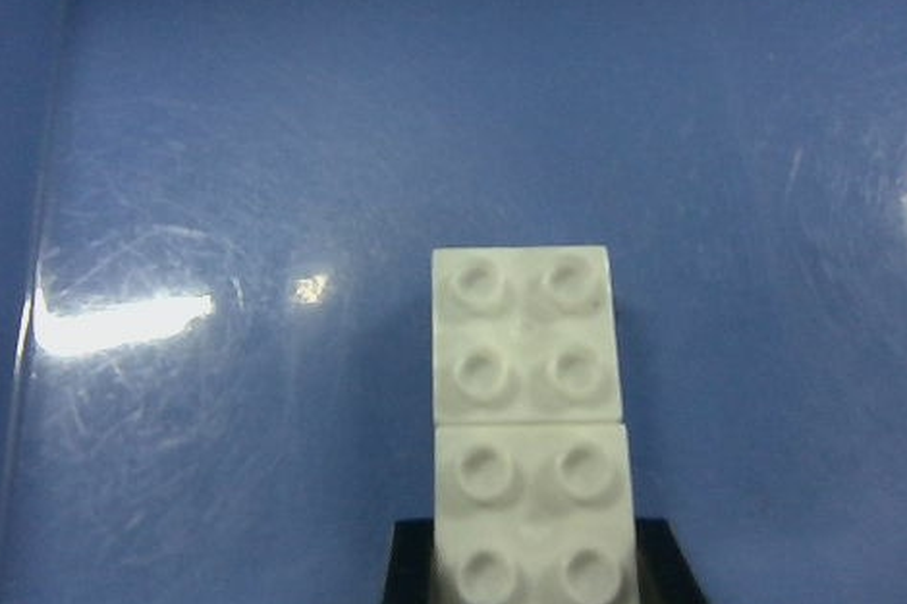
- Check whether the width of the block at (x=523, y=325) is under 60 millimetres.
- Yes
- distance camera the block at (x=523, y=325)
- 15.6 centimetres
